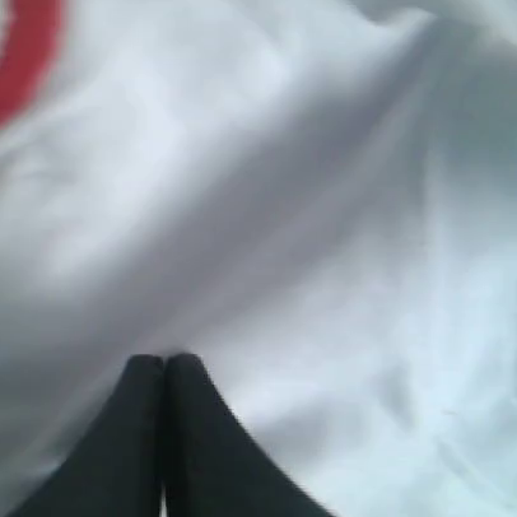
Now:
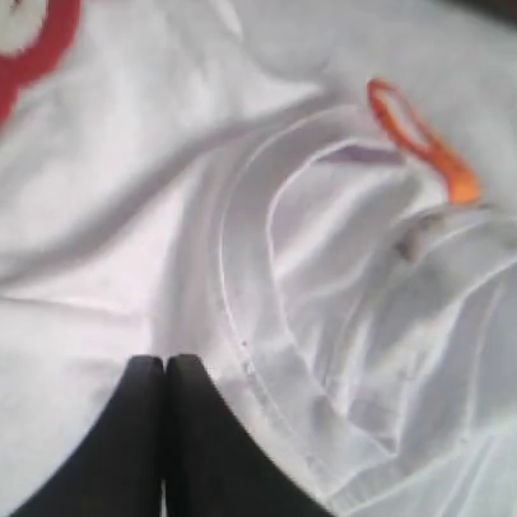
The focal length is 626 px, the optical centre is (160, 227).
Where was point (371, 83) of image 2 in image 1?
out of view
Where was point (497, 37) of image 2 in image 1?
out of view
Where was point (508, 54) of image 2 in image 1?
out of view
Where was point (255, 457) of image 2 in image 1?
on the gripper
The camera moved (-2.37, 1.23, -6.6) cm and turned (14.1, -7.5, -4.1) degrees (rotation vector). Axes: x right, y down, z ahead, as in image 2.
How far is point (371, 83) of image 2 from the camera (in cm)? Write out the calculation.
Same point in image 1: out of view, so can't triangulate
Estimated depth ≈ 24.4 cm
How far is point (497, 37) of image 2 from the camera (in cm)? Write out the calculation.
Same point in image 1: out of view, so can't triangulate
Estimated depth ≈ 24.6 cm
